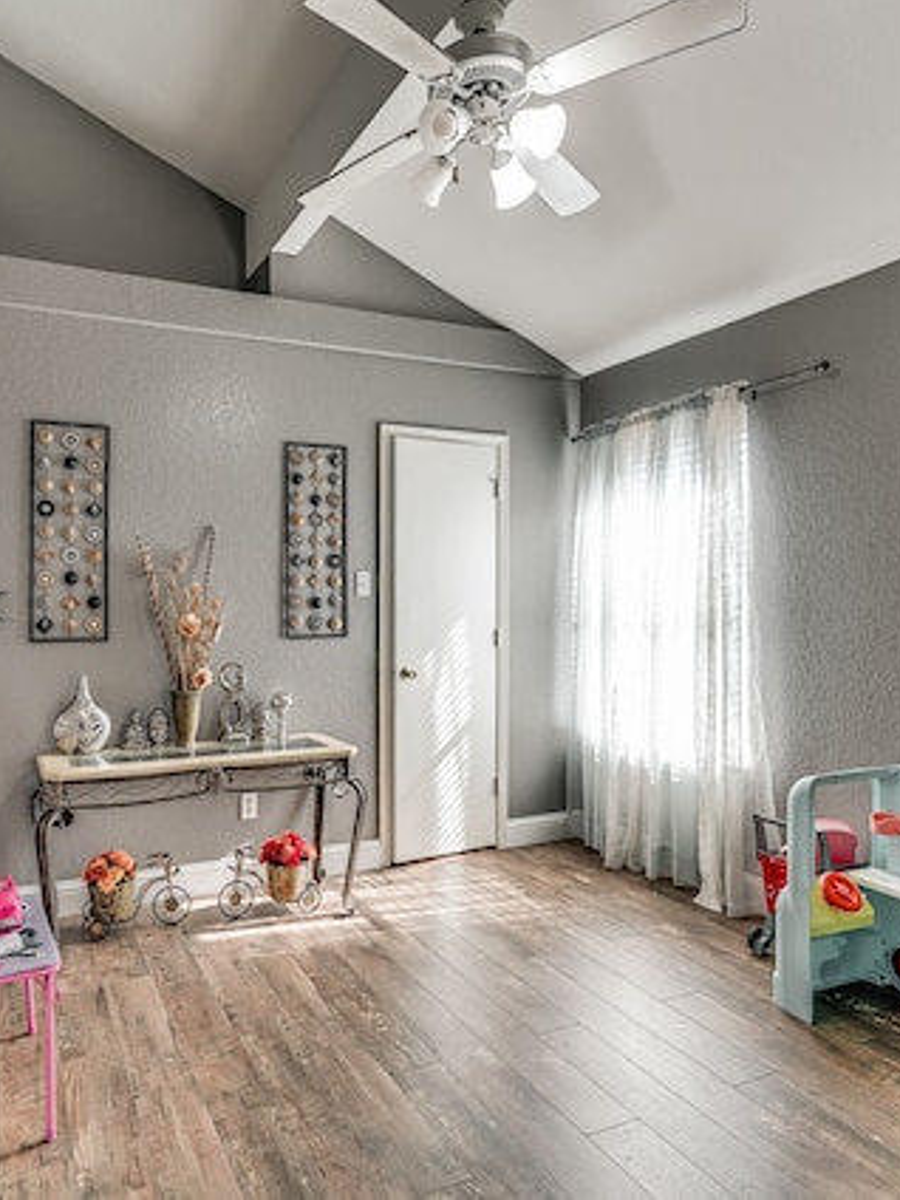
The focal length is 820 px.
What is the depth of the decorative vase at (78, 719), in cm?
329.3
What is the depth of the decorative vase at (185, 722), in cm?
344.9
